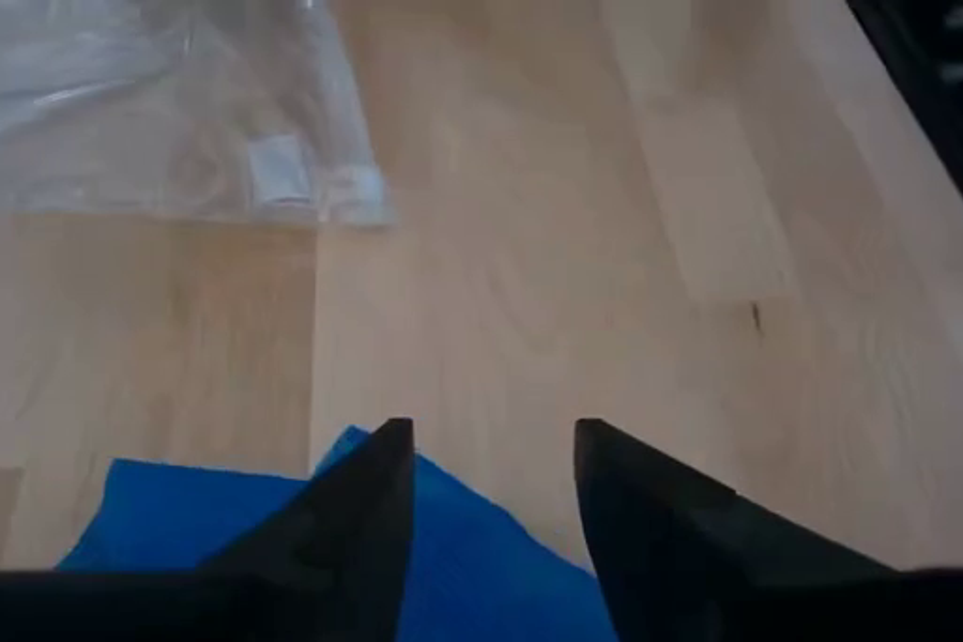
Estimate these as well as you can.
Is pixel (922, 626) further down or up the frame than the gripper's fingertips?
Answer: down
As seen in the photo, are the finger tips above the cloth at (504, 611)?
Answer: yes
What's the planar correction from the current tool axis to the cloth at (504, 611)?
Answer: right by 0.007 metres / down by 0.066 metres
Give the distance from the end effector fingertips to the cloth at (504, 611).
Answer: 0.072 metres
